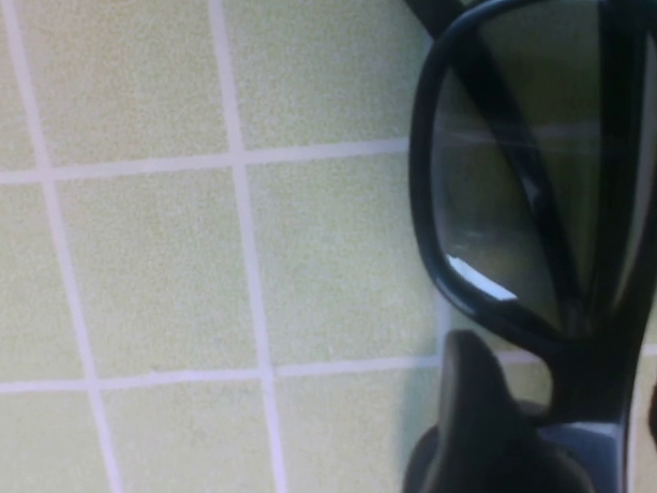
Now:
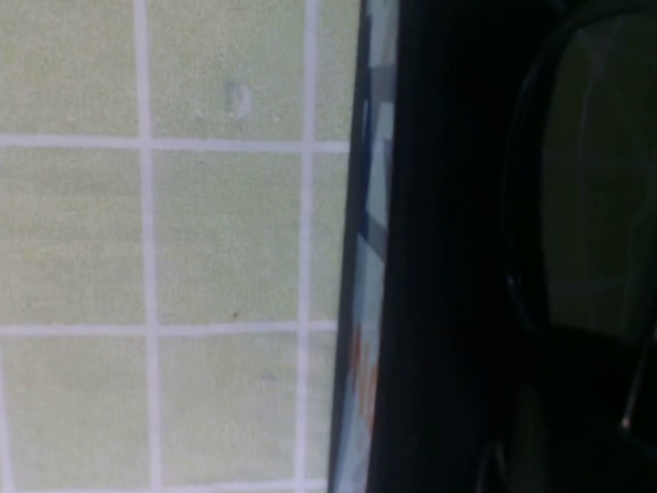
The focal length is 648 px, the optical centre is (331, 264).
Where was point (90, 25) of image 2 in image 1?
out of view
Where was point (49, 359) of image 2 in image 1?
out of view
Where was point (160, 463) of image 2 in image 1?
out of view
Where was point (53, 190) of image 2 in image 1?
out of view
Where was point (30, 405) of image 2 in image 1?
out of view
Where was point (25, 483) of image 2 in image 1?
out of view
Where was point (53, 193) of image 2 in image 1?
out of view
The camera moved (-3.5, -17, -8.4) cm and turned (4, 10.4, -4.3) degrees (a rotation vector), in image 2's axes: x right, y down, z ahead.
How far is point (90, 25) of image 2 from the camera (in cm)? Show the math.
In image 1: out of view, so can't triangulate
Estimated depth ≈ 14.9 cm
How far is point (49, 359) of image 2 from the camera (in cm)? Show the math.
In image 1: out of view, so can't triangulate
Estimated depth ≈ 16.8 cm
